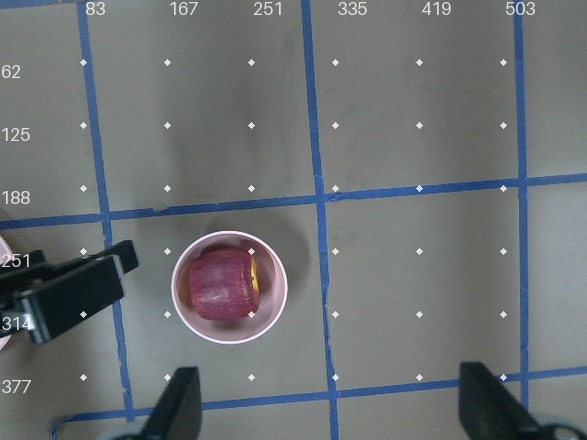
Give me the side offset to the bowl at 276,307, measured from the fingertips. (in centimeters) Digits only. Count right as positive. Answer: -3.5
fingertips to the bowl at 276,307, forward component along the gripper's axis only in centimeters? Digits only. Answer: 29.7
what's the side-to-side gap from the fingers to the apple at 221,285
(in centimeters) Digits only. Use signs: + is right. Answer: -8.8
